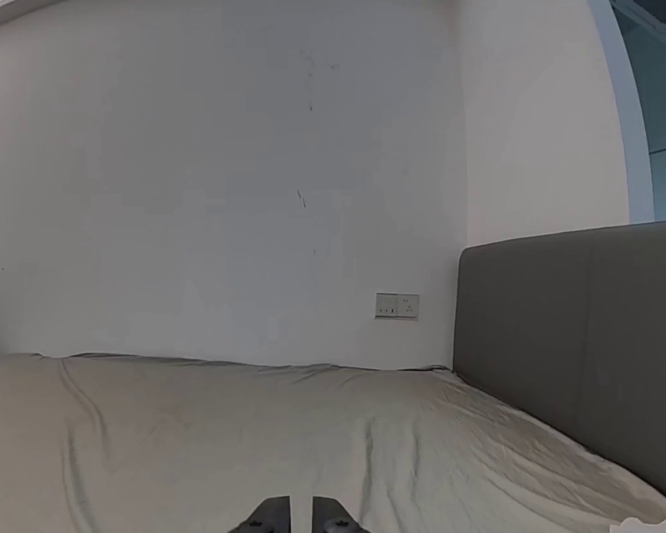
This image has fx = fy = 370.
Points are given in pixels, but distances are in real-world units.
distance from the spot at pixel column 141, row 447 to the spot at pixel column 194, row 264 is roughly 0.87 m
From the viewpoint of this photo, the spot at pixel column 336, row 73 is 1.46 m away.
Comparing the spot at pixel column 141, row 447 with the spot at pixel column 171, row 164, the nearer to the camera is the spot at pixel column 141, row 447.
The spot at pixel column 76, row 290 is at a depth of 1.29 m.
